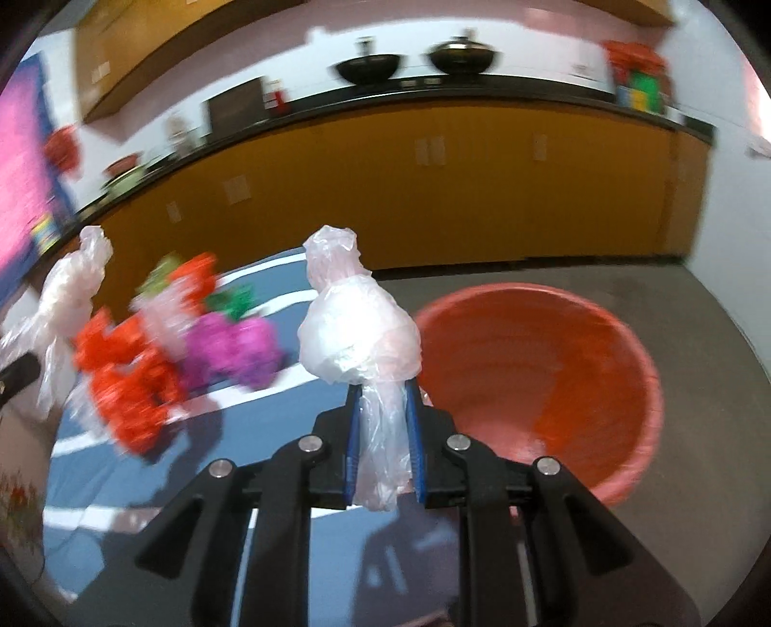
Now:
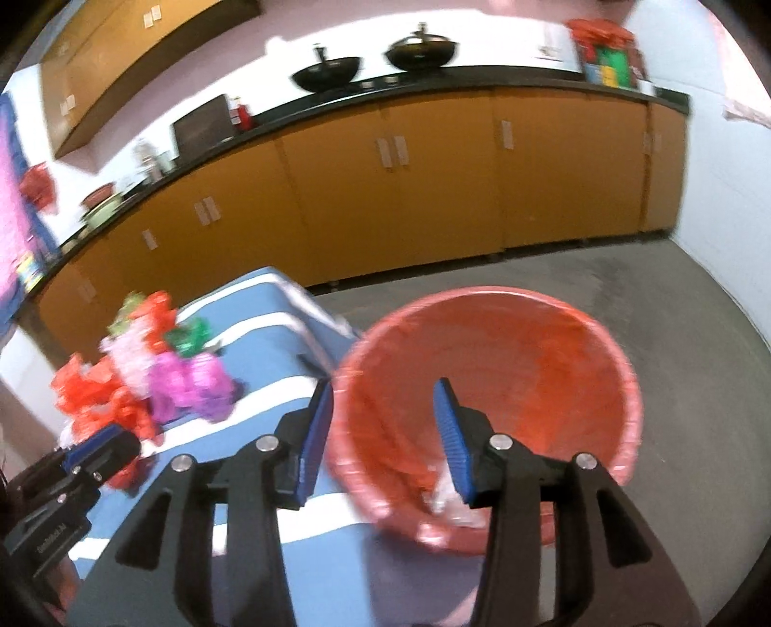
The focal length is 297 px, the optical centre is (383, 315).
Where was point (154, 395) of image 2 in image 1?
[189, 357]
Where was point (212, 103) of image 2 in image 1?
[249, 85]
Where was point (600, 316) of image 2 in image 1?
hidden
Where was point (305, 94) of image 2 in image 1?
[344, 86]
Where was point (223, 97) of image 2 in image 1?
[259, 80]
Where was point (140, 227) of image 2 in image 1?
[165, 199]
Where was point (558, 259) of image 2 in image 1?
[575, 273]
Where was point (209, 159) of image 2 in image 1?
[244, 139]
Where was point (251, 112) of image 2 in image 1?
[287, 98]
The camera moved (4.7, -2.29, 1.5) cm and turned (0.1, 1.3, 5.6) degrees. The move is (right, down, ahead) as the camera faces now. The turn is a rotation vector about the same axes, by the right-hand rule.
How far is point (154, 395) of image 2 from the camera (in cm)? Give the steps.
Same point in image 1: (189, 357)
Lens distortion: too large to triangulate
Depth by eye ≈ 25.3 cm
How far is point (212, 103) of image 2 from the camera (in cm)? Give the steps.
Same point in image 1: (249, 85)
Lens distortion: too large to triangulate
Depth by eye ≈ 110.1 cm
